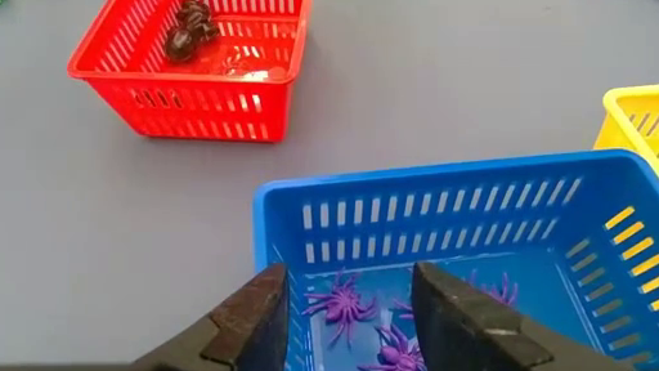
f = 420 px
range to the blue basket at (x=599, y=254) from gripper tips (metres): 0.134
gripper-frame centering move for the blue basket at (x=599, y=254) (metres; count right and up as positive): 0.114, -0.023
